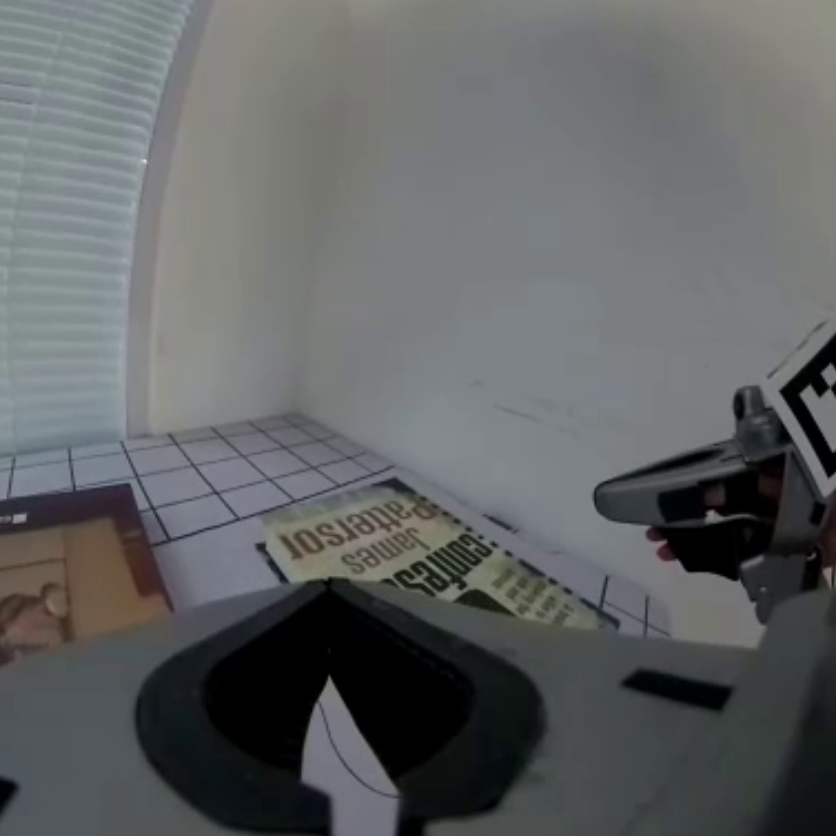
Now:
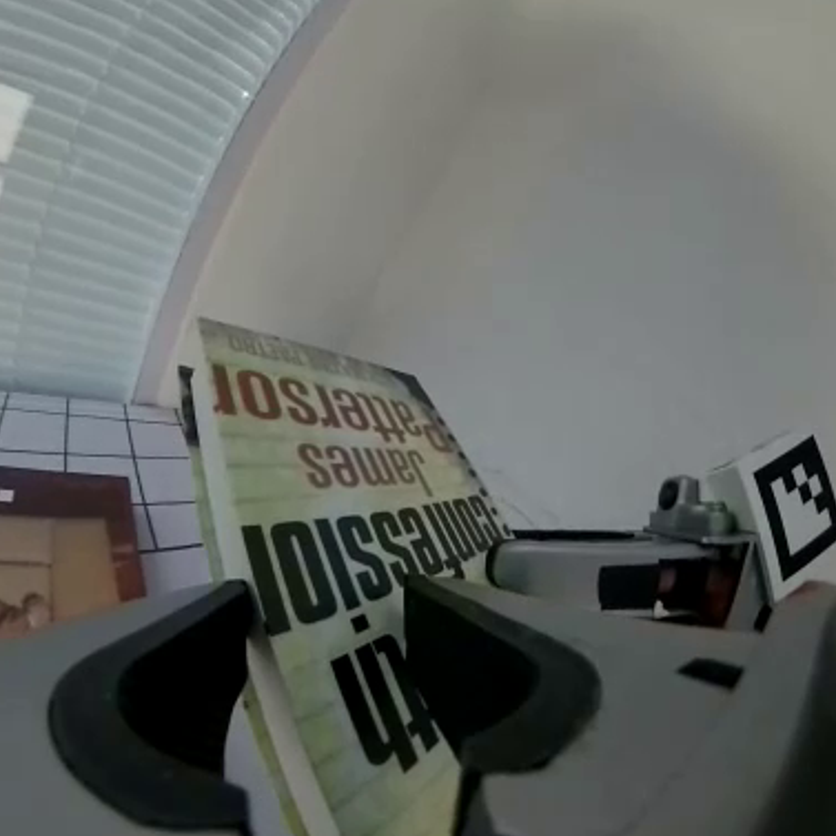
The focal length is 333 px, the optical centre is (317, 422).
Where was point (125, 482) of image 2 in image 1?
[128, 488]
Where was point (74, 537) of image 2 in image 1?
[84, 535]
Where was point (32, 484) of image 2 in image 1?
[43, 504]
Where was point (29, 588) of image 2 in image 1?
[46, 580]
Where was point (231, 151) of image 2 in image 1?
[143, 210]
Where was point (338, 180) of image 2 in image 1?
[240, 204]
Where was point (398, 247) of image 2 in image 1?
[316, 242]
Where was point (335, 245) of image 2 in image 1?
[259, 257]
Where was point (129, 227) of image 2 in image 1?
[81, 298]
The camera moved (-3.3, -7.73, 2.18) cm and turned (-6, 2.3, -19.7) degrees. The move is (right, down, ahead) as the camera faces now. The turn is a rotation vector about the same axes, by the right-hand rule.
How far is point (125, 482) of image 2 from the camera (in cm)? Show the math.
Same point in image 1: (128, 488)
Lens distortion: too large to triangulate
Depth ≈ 25.3 cm
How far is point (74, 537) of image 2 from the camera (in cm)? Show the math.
Same point in image 1: (84, 535)
Lens distortion: too large to triangulate
Depth ≈ 18.9 cm
